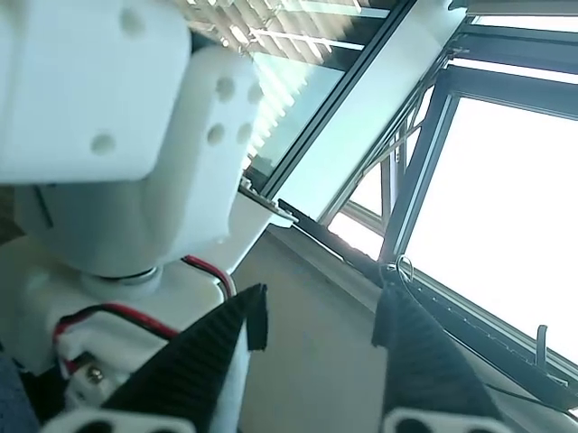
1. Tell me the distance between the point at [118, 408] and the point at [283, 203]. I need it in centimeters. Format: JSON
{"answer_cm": 54.5}
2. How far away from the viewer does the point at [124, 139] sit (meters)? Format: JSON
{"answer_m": 0.075}
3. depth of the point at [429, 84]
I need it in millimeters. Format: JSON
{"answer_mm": 835}
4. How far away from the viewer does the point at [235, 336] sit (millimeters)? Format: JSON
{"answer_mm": 102}
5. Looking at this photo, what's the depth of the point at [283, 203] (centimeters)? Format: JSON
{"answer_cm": 61.9}
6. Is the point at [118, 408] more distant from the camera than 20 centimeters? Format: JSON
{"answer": false}
